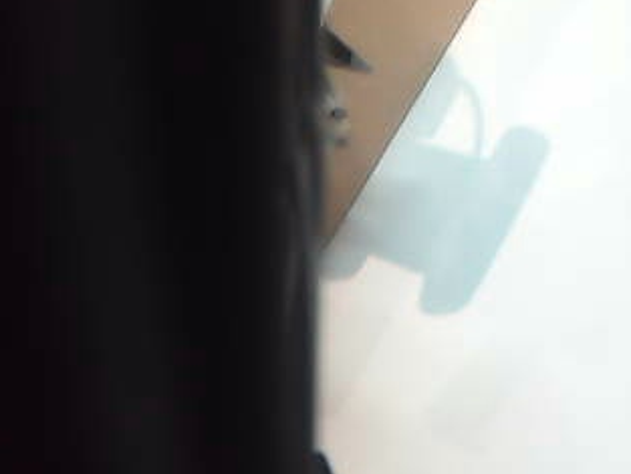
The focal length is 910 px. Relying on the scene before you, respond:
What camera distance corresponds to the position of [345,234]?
40.8 centimetres

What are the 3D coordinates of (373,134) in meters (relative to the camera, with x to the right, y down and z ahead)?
(0.027, -0.047, 0.414)

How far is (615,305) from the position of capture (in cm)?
29.2

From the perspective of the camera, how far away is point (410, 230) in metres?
0.380

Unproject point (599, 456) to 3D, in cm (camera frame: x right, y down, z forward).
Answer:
(8.2, 6.3, 27.1)

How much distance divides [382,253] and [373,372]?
0.054 meters

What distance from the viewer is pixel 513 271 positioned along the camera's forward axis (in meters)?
0.330

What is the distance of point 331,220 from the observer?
0.411 meters

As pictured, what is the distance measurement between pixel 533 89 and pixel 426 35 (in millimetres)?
70

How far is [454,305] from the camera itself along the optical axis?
1.119 feet

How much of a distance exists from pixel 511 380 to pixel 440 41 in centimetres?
18.2

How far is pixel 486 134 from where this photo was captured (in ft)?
1.236

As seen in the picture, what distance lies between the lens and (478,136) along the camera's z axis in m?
0.380

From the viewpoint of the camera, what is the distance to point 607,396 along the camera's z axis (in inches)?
10.98

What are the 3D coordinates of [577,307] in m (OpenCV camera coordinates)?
(0.086, 0.023, 0.303)
